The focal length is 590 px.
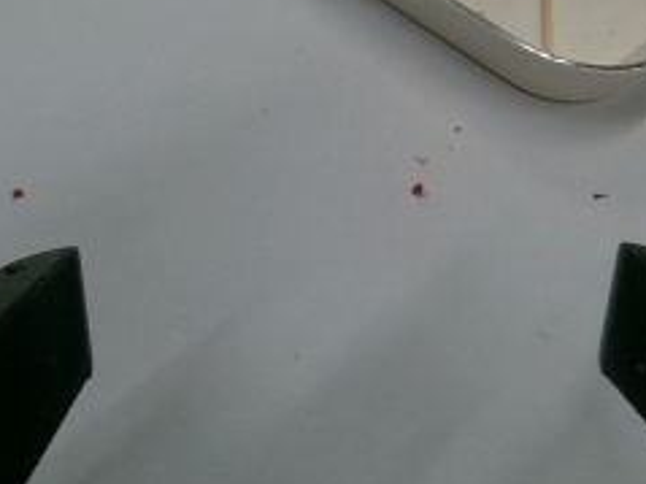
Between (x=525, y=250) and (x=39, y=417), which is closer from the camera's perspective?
(x=39, y=417)

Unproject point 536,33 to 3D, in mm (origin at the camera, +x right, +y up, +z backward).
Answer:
(66, 65, -185)

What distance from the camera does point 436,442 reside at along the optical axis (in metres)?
0.12

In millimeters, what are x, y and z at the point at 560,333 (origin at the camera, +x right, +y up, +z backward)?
(53, -20, -135)

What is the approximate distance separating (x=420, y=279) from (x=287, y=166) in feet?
0.15

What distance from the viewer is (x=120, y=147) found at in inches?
6.02

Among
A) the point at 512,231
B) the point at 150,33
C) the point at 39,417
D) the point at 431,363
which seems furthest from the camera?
the point at 150,33

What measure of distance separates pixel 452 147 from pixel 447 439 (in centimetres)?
7.8

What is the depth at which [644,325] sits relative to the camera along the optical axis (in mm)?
86

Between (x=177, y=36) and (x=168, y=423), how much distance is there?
118 millimetres

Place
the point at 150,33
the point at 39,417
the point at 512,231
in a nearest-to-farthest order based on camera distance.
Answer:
the point at 39,417 < the point at 512,231 < the point at 150,33

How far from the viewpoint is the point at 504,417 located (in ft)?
0.40

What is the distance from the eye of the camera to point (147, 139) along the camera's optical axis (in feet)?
0.51

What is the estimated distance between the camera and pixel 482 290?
0.14 m

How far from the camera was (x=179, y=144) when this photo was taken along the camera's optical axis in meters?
0.15

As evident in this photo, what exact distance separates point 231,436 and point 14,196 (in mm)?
81

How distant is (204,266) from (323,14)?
98 millimetres

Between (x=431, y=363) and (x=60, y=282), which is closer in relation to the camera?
(x=60, y=282)

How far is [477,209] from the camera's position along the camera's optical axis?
0.15 meters

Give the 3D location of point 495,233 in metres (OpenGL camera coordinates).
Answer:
(0.042, 0.002, -0.148)

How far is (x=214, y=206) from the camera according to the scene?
5.71 inches

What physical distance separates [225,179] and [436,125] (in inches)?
2.39

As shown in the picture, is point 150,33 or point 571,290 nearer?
point 571,290
